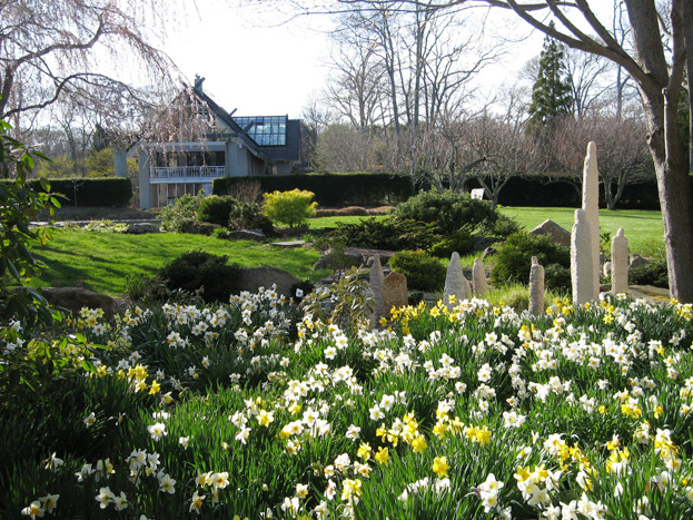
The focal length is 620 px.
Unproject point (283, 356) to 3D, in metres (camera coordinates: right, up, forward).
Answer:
(-0.46, -0.70, 4.45)

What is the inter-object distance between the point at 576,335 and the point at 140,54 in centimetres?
906

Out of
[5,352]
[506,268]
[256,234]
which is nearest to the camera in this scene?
[5,352]

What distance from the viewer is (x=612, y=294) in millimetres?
6238

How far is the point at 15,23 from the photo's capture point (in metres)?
10.2

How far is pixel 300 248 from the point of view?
1419 centimetres

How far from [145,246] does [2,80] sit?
4201 millimetres

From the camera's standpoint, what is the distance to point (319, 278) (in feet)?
34.0

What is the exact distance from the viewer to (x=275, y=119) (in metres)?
42.8

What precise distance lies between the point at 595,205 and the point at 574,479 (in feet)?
15.6

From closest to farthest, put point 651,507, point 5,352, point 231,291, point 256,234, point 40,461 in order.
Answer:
point 651,507
point 40,461
point 5,352
point 231,291
point 256,234

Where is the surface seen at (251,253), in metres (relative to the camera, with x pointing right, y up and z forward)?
(-2.04, 0.14, 13.31)

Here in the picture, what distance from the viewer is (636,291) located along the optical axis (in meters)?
8.15

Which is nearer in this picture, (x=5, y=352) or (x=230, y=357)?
(x=5, y=352)

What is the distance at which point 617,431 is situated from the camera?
9.84ft

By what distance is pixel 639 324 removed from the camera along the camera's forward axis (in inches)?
194

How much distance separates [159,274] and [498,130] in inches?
743

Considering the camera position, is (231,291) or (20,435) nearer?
(20,435)

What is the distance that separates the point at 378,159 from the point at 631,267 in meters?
31.0

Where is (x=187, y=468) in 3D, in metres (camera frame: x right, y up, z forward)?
(-0.69, -0.90, 2.68)

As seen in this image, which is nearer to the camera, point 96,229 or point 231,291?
point 231,291

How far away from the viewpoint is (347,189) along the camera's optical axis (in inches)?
1181

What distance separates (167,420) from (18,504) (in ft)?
2.79
